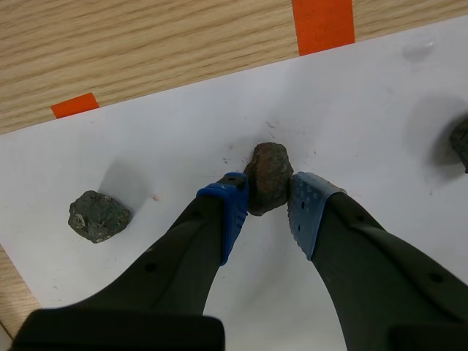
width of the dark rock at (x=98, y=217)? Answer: 2.3 cm
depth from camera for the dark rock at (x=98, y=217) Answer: 11.8 cm
